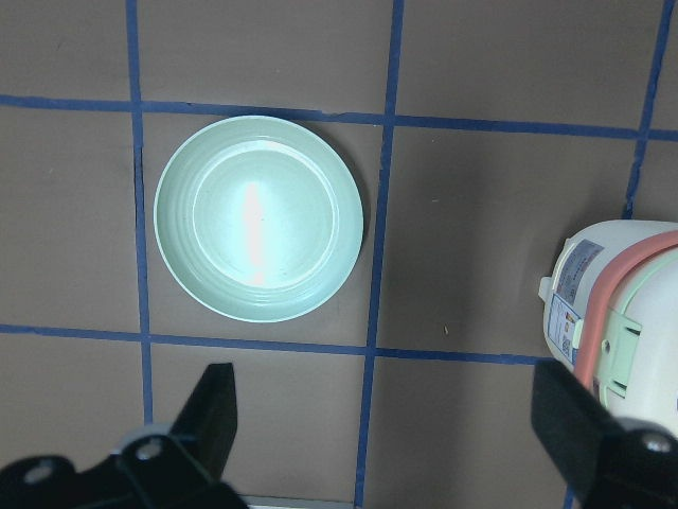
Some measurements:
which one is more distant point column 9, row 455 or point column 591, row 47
point column 9, row 455
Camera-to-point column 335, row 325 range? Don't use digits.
fifty-one centimetres
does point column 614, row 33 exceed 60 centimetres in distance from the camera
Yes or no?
no
